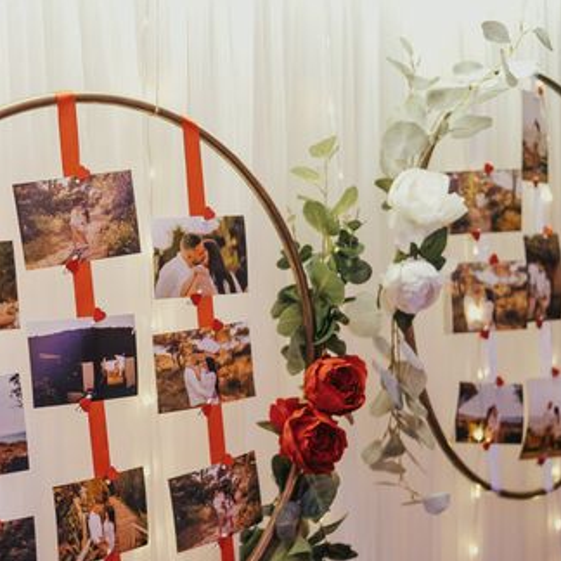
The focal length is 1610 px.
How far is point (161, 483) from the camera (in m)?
1.95
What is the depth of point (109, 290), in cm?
191.9
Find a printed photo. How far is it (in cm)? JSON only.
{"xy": [77, 219], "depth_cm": 183.3}
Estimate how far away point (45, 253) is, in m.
1.82
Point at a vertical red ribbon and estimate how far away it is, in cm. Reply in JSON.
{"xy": [94, 406], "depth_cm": 186.2}
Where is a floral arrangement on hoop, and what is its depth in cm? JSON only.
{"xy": [309, 418], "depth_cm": 191.3}
